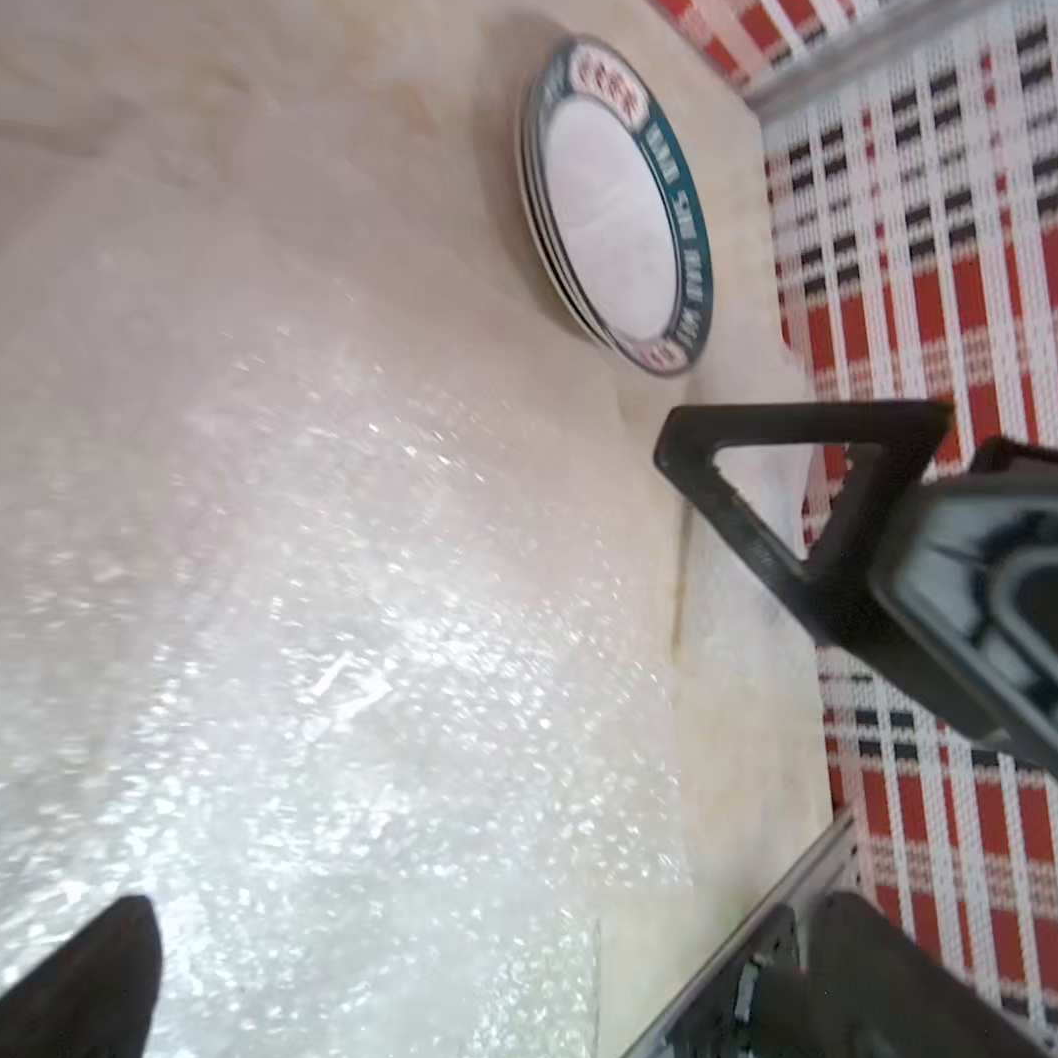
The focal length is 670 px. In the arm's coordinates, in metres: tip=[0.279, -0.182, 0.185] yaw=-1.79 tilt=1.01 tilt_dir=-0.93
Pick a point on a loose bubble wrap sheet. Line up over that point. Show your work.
Loose bubble wrap sheet: at (186, 602)
Where the gripper would land: (85, 815)
Gap right in the picture ~ 0.024 m
Gap up in the picture ~ 0.065 m
Picture right, in the arm's axes = (cos(yaw), sin(yaw)) = (cos(-1.79), sin(-1.79)) = (-0.217, -0.976)
Picture up, in the arm's axes = (-sin(yaw), cos(yaw)) = (0.976, -0.217)
Move = gap right * picture right + gap up * picture up = 0.024 * (-0.217, -0.976) + 0.065 * (0.976, -0.217) = (0.058, -0.038) m
New position = tip + move = (0.279, -0.182) + (0.058, -0.038) = (0.337, -0.220) m
Distance to move = sqrt(0.058**2 + (-0.038)**2) = 0.069 m
Lined up before the move (within 0.02 m)? 0.069 >= 0.02, so no
